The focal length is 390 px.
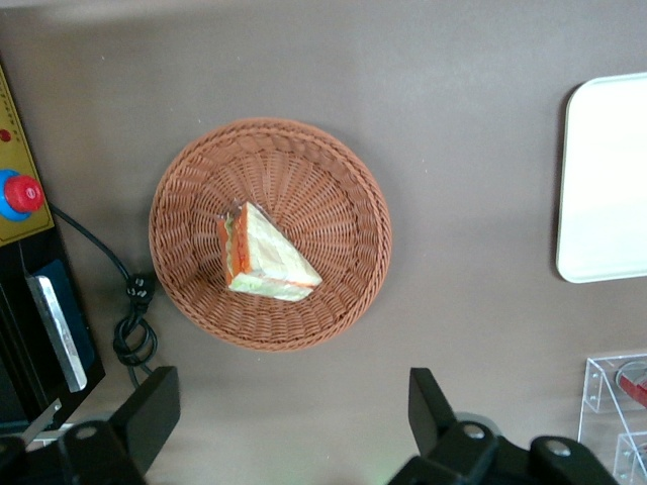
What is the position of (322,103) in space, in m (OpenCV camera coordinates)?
(-0.004, -0.177, 0.480)

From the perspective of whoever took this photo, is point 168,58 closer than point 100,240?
Yes

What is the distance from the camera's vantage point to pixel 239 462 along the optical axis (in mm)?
632

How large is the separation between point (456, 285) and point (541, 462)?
0.476 m

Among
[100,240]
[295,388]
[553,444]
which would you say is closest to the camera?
[553,444]

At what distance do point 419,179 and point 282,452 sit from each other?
0.474 meters

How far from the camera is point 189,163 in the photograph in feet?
1.491

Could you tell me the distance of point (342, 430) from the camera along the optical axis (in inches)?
24.31

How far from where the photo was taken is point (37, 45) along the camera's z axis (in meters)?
0.459

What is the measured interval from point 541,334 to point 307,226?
14.94 inches

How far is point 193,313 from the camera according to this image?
50.2 centimetres

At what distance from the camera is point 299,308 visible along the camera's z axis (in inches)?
21.14

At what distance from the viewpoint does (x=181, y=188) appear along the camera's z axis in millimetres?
473

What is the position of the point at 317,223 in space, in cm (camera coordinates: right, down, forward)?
(-1.1, -3.1, 51.3)

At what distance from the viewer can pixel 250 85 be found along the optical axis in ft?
1.554

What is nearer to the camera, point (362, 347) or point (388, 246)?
point (388, 246)

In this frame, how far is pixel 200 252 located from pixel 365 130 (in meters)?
0.267

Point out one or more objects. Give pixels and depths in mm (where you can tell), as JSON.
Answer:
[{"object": "basket", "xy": [334, 162], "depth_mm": 470}, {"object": "black cable", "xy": [142, 290]}]
